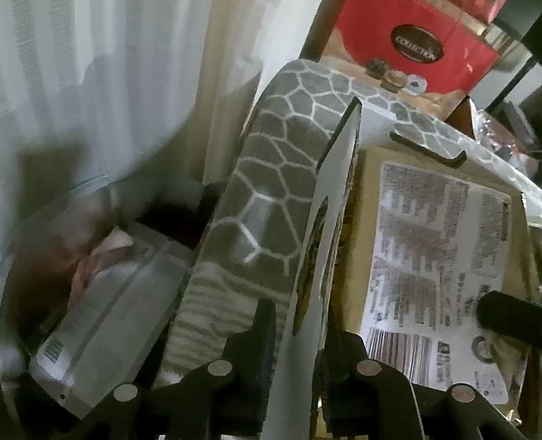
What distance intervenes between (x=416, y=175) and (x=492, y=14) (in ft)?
2.050

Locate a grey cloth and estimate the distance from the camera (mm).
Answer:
(268, 169), 208 mm

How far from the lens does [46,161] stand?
23.8 cm

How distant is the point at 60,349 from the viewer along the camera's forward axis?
1.113ft

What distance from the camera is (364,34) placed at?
48.7 centimetres

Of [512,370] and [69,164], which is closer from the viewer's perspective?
[512,370]

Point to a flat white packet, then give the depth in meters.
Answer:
(107, 319), 0.388 meters

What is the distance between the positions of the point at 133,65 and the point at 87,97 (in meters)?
0.053

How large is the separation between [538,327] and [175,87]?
0.368 metres

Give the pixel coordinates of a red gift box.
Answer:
(418, 39)

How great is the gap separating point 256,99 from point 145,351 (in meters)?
0.357

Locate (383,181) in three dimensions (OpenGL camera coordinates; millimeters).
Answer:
(62, 22, -163)

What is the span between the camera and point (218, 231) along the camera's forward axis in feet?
0.597

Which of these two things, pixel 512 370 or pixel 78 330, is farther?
pixel 78 330

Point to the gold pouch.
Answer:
[441, 279]

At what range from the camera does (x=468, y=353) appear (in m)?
0.117

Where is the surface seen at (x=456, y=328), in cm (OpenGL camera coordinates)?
(9.0, -5.2, -12.5)

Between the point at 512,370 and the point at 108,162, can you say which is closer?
the point at 512,370

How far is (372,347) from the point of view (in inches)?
4.80

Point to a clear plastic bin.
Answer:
[47, 289]

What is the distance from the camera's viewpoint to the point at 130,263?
44.9cm

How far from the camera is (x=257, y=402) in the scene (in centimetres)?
7.2

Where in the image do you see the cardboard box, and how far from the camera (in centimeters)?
(370, 169), 16.7 centimeters
